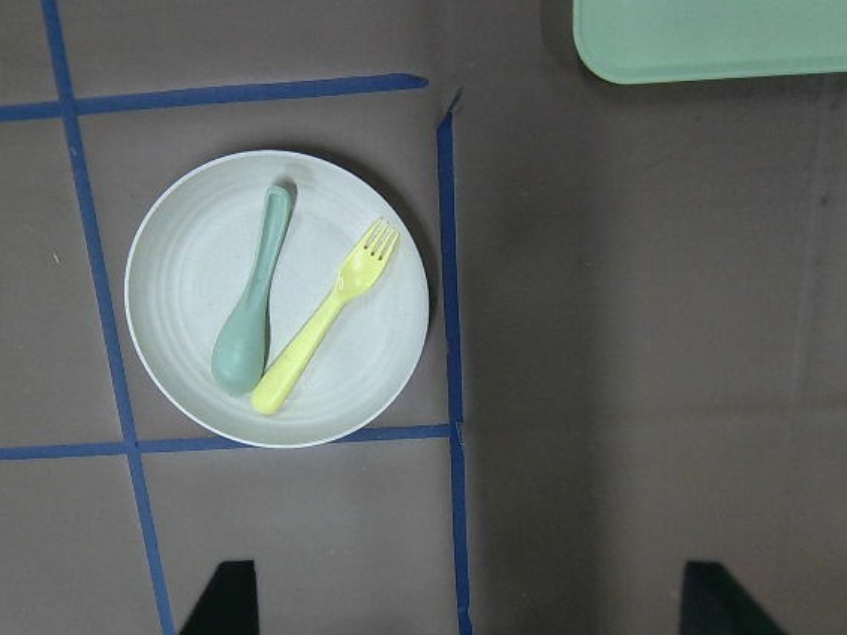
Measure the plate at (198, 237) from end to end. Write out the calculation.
Actual span ~ 20.0 cm
Edges: (126, 298), (427, 298)
Span in pixels = 427 - 126 = 301 px
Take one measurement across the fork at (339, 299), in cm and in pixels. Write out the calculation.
Actual span ~ 15.8 cm
Edges: (260, 412), (392, 225)
Span in pixels = sqrt((392 - 260)**2 + (412 - 225)**2) = 229 px
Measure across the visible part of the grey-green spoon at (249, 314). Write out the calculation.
Actual span ~ 14.4 cm
Edges: (230, 393), (281, 188)
Span in pixels = sqrt((281 - 230)**2 + (393 - 188)**2) = 211 px
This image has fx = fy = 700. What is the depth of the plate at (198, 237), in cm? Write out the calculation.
Distance = focal length * actual span / span in pixels = 700 * 20.0 / 301 = 46.5 cm
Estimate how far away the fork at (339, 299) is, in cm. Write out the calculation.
Distance = focal length * actual span / span in pixels = 700 * 15.8 / 229 = 48.3 cm
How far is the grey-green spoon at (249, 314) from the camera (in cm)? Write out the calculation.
Distance = focal length * actual span / span in pixels = 700 * 14.4 / 211 = 47.8 cm
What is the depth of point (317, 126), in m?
0.444
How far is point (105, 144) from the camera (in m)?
0.449
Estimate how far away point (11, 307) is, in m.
0.483
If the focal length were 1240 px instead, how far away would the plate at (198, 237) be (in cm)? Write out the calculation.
Distance = focal length * actual span / span in pixels = 1240 * 20.0 / 301 = 82.4 cm
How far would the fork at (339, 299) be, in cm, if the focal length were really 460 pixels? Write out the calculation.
Distance = focal length * actual span / span in pixels = 460 * 15.8 / 229 = 31.7 cm
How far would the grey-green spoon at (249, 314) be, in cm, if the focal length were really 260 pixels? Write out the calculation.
Distance = focal length * actual span / span in pixels = 260 * 14.4 / 211 = 17.7 cm
